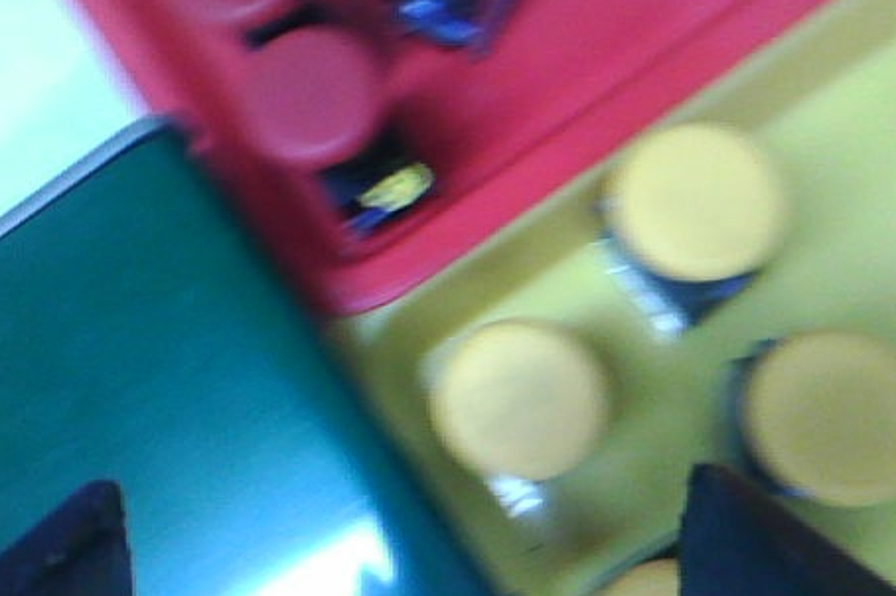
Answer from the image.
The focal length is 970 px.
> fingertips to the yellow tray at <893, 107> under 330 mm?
yep
